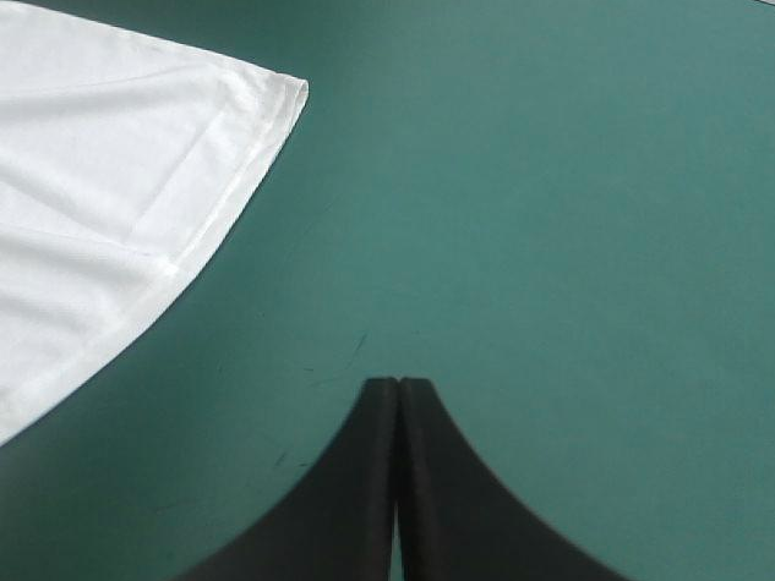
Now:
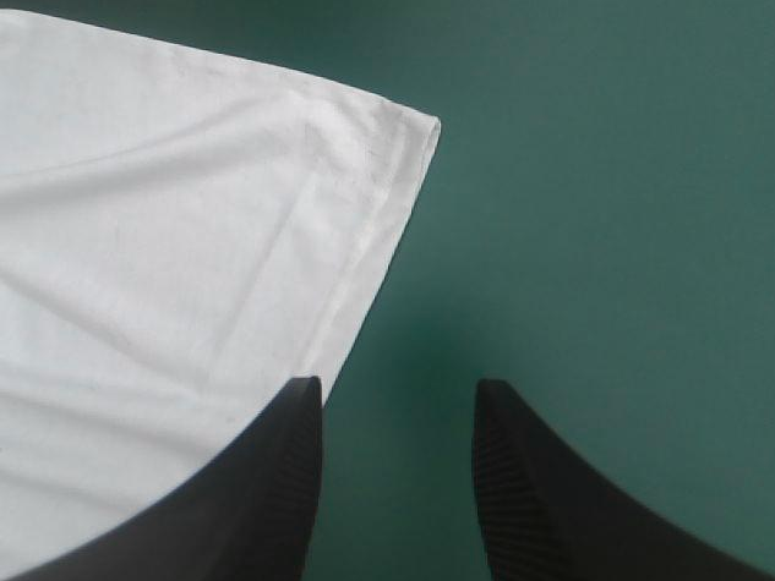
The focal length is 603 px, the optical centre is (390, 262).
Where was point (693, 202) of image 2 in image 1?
[464, 141]
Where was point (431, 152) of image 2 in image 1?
[302, 103]
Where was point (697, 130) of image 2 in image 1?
[466, 103]
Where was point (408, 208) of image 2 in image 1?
[285, 135]
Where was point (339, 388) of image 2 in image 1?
[228, 239]
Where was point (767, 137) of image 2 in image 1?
[507, 109]
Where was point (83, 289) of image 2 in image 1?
[42, 172]
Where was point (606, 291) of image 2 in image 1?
[412, 188]
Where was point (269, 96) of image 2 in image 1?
[195, 65]
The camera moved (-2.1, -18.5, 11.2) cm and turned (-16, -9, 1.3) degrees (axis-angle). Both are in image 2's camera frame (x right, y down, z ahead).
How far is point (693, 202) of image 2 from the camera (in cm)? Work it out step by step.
In image 1: (464, 141)
Lens distortion: small
With the camera's turn undone = (464, 141) rotated by (16, 9, -1.3) degrees = (572, -61)
Parallax in y = -61 - 202 = -263 px
Pixels from centre = -61 - 262 = -323 px
Depth = (focal length * move down - pixels from centre * move ahead) / parallax = (603 * (-18.5) - (-323) * 11.2) / (-263) = (-11155.5 - (-3617.6)) / (-263) = -7537.9 / (-263) = 28.7 cm
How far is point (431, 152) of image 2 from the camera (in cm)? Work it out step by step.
In image 1: (302, 103)
Lens distortion: small
With the camera's turn undone = (302, 103) rotated by (16, 9, -1.3) degrees = (387, -93)
Parallax in y = -93 - 152 = -245 px
Pixels from centre = -93 - 262 = -355 px
Depth = (focal length * move down - pixels from centre * move ahead) / parallax = (603 * (-18.5) - (-355) * 11.2) / (-245) = (-11155.5 - (-3976)) / (-245) = -7179.5 / (-245) = 29.3 cm
